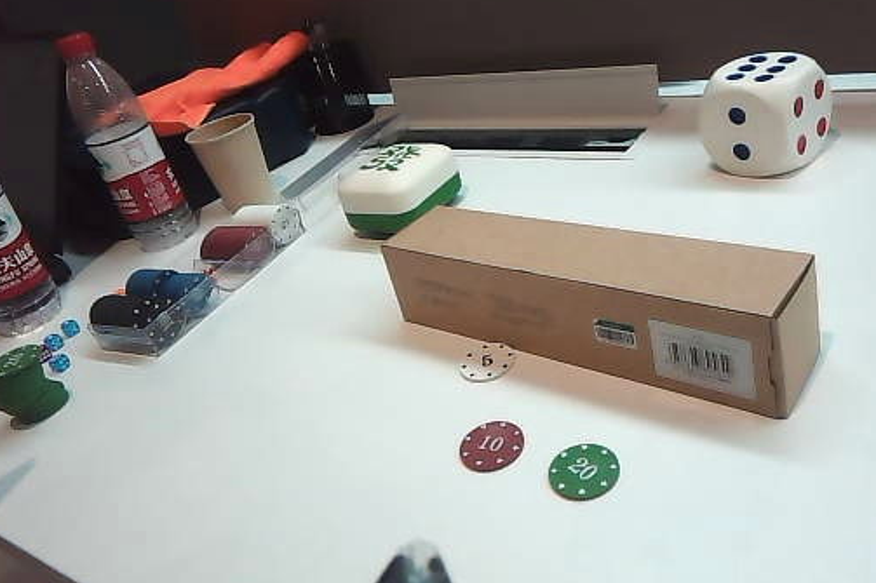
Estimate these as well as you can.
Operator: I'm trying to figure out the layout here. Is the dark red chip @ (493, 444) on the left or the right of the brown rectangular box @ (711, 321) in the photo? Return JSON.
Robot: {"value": "left"}
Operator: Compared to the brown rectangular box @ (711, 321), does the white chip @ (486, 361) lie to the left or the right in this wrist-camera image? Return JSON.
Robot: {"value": "left"}
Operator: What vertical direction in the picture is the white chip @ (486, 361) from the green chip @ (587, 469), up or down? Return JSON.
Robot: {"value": "up"}
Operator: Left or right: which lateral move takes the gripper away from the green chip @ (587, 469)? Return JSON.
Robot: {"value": "left"}
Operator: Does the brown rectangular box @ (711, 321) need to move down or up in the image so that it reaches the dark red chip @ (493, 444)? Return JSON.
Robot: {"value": "down"}
